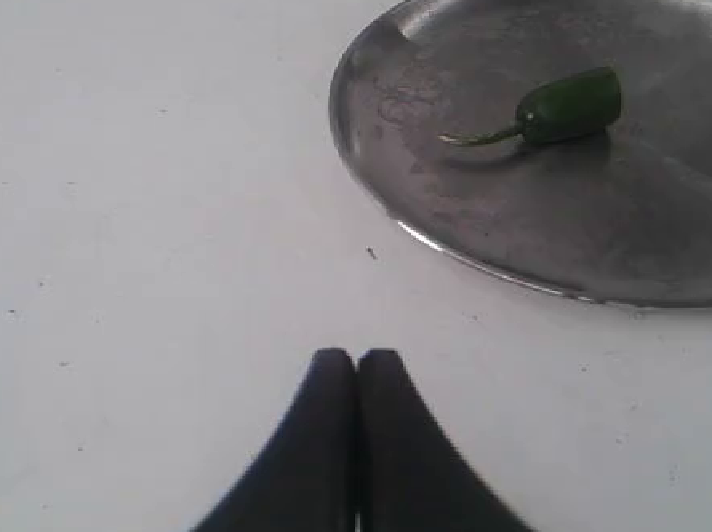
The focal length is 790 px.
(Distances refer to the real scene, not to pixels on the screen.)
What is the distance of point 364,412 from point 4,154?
0.339 m

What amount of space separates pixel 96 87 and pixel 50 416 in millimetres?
213

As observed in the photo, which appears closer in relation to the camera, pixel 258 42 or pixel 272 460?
pixel 272 460

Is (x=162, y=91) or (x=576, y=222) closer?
(x=576, y=222)

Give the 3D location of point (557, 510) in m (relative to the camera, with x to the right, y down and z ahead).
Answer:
(0.059, 0.072, 0.243)

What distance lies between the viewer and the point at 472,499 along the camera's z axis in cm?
8.0

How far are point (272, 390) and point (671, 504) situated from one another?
0.129 m

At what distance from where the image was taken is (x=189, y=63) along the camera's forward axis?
1.426 ft

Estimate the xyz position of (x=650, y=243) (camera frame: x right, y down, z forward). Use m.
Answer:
(0.118, -0.009, 0.319)

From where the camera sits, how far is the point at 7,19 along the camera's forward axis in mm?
481

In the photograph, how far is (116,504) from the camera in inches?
9.79

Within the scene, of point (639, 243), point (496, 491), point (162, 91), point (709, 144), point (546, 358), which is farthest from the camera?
point (162, 91)

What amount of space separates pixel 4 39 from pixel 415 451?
1.514ft

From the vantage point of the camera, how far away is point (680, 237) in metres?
0.321

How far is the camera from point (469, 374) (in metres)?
0.278

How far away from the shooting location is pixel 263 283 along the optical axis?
312 millimetres

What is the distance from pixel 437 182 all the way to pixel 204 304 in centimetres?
11.7

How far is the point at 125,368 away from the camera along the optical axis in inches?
11.23

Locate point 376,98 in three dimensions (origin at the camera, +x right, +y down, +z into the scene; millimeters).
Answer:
(11, -85, 393)

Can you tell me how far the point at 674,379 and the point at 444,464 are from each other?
8.35 inches

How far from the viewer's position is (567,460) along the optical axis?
0.832ft

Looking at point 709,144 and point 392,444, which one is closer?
point 392,444

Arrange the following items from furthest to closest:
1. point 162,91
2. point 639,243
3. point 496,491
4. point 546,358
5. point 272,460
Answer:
point 162,91, point 639,243, point 546,358, point 496,491, point 272,460
